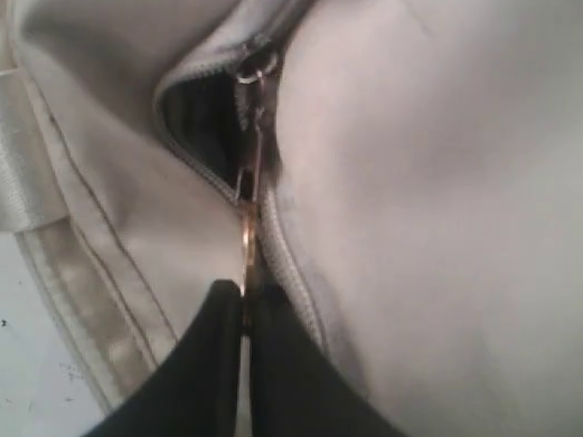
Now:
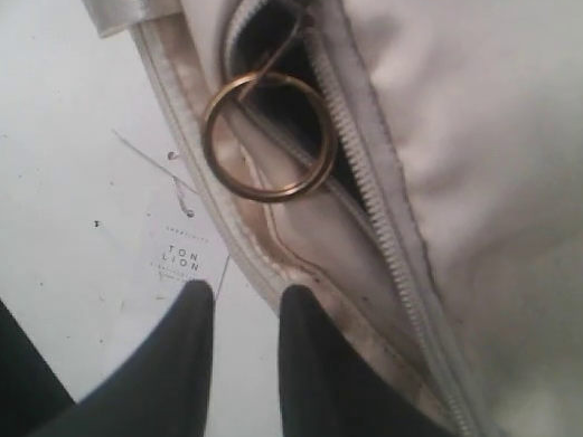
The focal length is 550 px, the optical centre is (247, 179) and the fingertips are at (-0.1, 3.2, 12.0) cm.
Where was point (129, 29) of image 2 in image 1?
[12, 235]
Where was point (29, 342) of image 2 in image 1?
out of view
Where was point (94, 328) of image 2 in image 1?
[0, 430]
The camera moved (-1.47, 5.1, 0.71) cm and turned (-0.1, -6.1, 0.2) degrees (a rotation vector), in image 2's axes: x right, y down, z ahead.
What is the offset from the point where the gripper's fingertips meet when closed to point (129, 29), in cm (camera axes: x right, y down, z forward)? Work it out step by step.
Match in image 1: (12, 235)
Lens distortion: small
With the camera's turn undone = (12, 235) rotated by (0.1, 6.1, -0.2) degrees = (79, 233)
Parallax in y = 233 − 29 = 204 px
Pixels from centre = 233 − 179 = 54 px
Depth = (focal length × move down − pixels from centre × move ahead) / parallax = (550 × 5.1 − 54 × 0.71) / 204 = (2805 − 38.34) / 204 = 2766.66 / 204 = 13.6 cm
Right of the camera = (x − centre x) × depth / focal length = (129 − 247) × 13.6 / 550 = -2.9 cm
Down from the camera = (y − centre y) × depth / focal length = (29 − 179) × 13.6 / 550 = -3.7 cm
From the fingertips = (right, down, depth) − fingertips = (-2.9, -3.7, 13.6) − (-0.1, 3.2, 12.0) = (-2.8, -6.9, 1.6) cm
Would the fingertips close on that exact spot? no
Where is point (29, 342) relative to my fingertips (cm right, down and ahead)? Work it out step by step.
Match in image 1: out of view, so can't triangulate
Depth by eye ≈ 31.3 cm
Right of the camera = (x − centre x) × depth / focal length = (29 − 247) × 31.3 / 550 = -12.4 cm
Down from the camera = (y − centre y) × depth / focal length = (342 − 179) × 31.3 / 550 = 9.3 cm
From the fingertips = (right, down, depth) − fingertips = (-12.4, 9.3, 31.3) − (-0.1, 3.2, 12.0) = (-12.3, 6.1, 19.3) cm
Would the fingertips close on that exact spot? no
